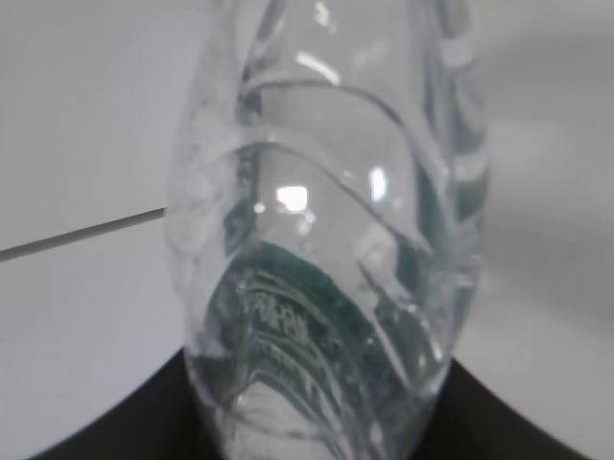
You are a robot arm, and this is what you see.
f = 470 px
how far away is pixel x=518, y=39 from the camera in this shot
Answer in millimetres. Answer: 218 mm.
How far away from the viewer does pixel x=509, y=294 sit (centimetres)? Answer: 25.7 cm.
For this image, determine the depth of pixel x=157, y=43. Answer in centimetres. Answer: 38.5 cm.
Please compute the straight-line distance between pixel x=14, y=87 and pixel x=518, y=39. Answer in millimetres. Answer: 316 mm.
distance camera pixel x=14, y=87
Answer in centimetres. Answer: 32.6 cm.
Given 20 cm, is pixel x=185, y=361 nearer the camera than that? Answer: Yep.
